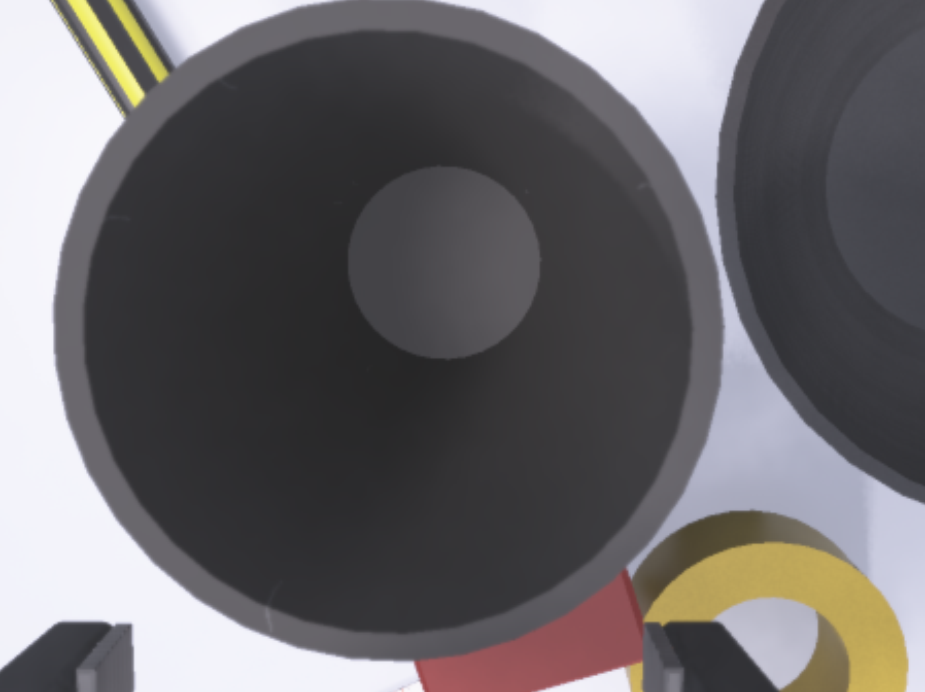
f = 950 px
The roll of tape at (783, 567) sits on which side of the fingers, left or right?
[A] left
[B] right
B
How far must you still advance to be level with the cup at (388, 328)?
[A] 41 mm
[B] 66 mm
B
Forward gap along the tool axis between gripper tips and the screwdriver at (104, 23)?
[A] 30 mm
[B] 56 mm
B
